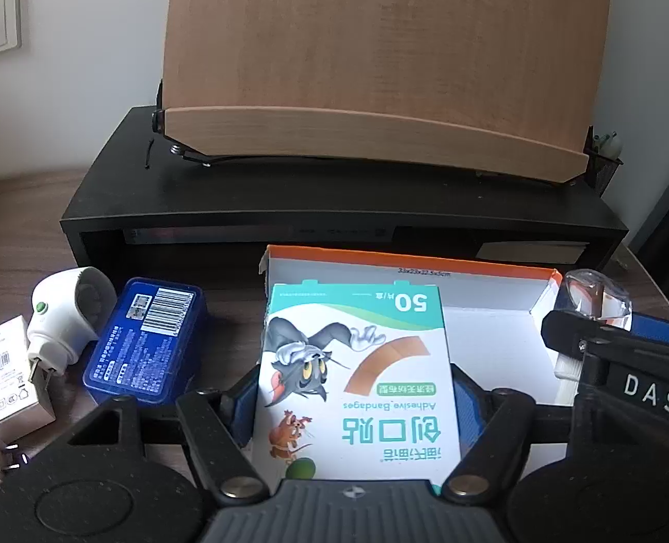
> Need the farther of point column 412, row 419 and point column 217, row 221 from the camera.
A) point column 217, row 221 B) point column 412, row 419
A
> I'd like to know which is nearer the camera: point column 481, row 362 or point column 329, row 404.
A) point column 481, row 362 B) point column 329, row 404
B
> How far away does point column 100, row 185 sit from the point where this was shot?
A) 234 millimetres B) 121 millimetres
A
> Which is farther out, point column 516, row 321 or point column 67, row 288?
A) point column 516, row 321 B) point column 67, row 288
A
